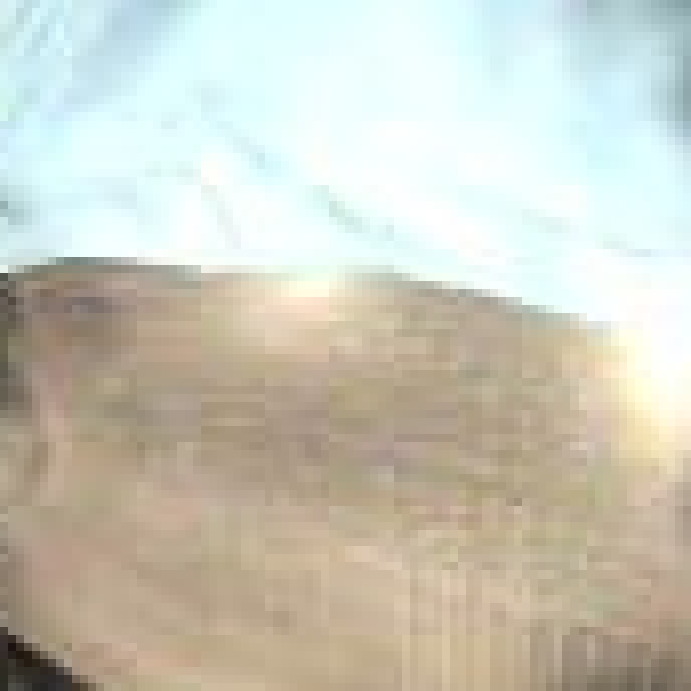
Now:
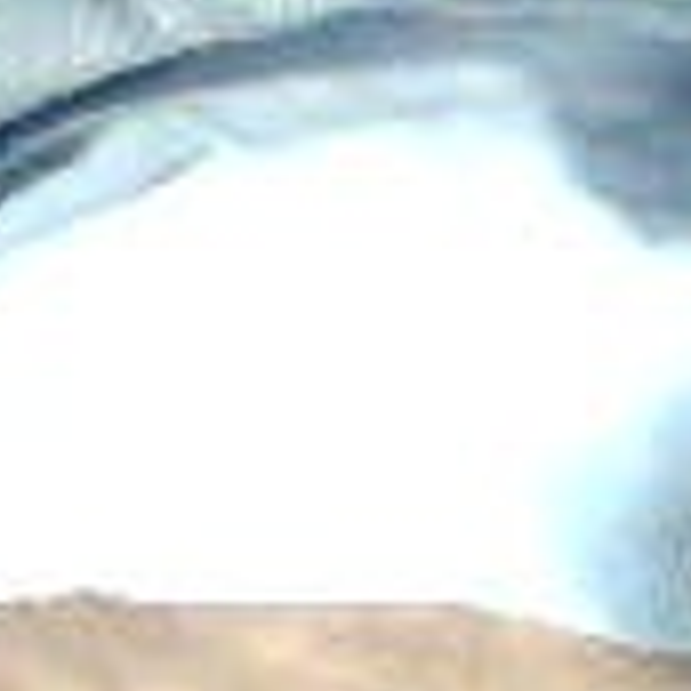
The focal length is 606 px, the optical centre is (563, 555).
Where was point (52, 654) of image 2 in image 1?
[44, 420]
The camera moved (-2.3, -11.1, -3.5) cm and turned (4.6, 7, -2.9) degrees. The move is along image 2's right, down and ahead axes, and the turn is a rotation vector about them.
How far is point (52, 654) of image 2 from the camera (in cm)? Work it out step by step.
Match in image 1: (44, 420)
Lens distortion: too large to triangulate
Depth ~ 24.3 cm
